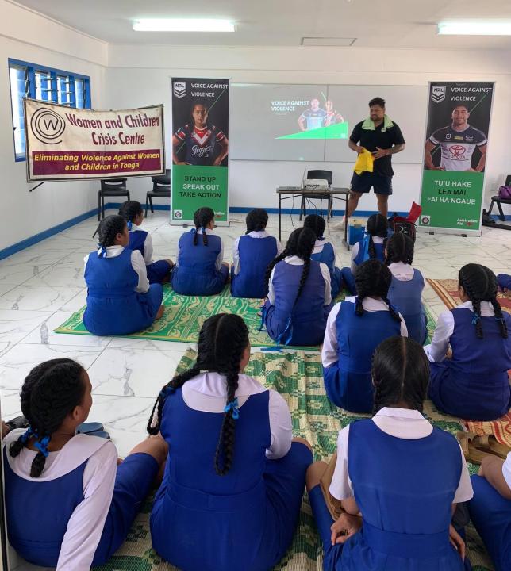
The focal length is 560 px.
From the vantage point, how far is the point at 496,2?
18.6 ft

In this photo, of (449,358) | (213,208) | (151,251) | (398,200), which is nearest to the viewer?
(449,358)

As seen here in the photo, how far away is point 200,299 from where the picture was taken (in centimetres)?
487

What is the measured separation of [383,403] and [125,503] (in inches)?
39.2

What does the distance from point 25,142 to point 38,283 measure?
5.87 feet

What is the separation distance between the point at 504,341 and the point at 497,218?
729 cm

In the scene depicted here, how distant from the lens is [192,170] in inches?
310

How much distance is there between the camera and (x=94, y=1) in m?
5.99

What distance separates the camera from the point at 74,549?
164 cm

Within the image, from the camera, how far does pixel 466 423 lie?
2.93 meters

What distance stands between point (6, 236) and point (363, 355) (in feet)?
16.1

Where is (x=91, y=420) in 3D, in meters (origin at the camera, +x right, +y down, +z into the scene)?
(-0.84, 0.70, 2.91)

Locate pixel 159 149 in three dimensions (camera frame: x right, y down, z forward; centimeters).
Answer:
(-131, -185, 767)

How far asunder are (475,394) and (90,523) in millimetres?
1993

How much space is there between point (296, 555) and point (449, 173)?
679 cm

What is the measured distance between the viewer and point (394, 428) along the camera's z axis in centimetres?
158

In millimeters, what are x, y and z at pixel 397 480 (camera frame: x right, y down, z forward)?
(382, 524, 1514)

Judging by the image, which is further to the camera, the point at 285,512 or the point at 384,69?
the point at 384,69

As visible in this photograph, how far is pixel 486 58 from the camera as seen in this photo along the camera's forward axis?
8719 millimetres

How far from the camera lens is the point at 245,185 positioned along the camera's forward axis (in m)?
9.65

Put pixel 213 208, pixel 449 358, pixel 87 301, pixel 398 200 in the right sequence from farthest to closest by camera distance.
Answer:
1. pixel 398 200
2. pixel 213 208
3. pixel 87 301
4. pixel 449 358

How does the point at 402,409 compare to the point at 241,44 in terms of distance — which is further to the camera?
the point at 241,44
